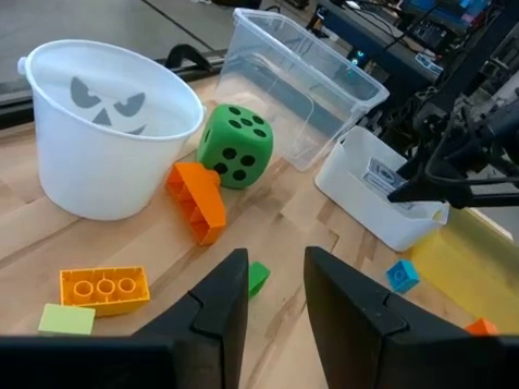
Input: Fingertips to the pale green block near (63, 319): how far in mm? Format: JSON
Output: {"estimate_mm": 193}
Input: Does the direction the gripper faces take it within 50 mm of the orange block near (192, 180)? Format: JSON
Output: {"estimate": false}
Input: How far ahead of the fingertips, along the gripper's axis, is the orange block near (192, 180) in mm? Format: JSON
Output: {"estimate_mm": 280}
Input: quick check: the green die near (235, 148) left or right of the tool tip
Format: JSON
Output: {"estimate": "left"}
